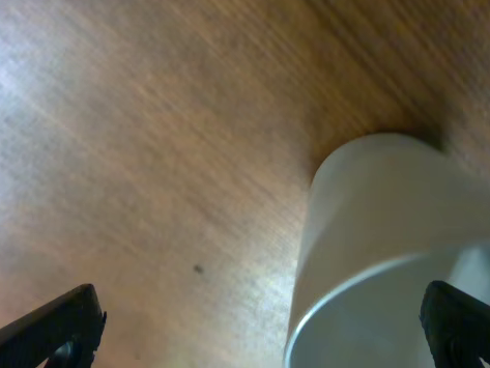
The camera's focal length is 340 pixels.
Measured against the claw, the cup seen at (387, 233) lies right.
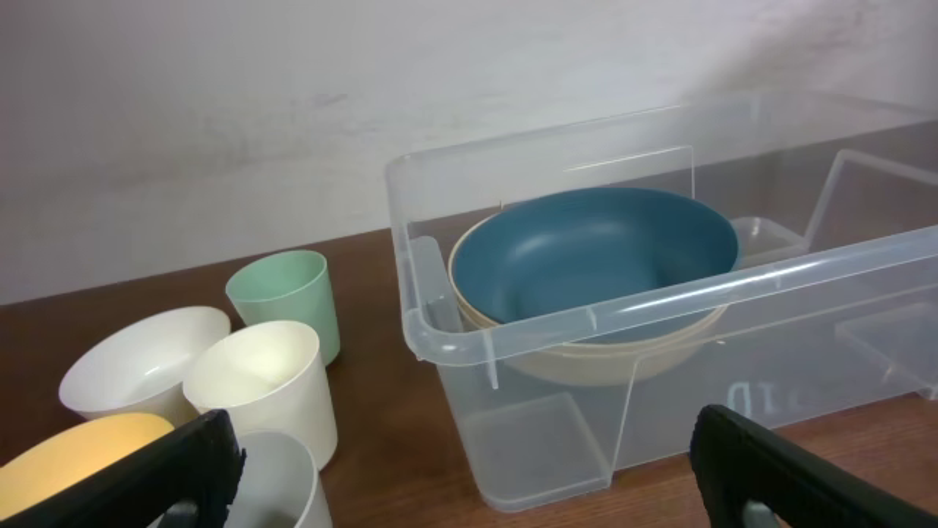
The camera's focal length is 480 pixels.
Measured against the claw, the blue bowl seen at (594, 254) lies right.
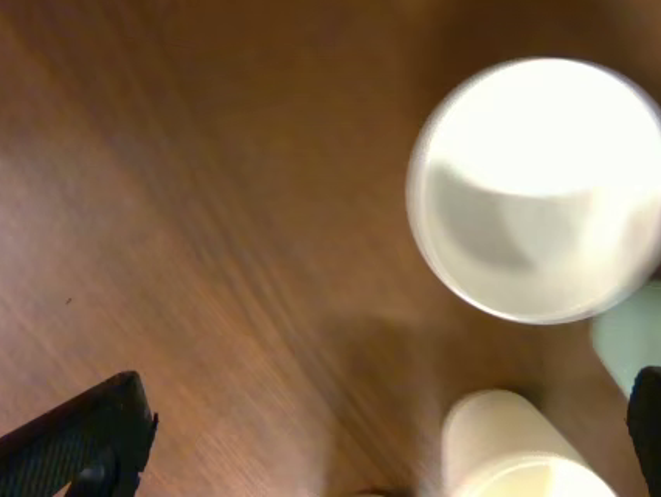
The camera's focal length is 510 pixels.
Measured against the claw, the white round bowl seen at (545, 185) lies right.
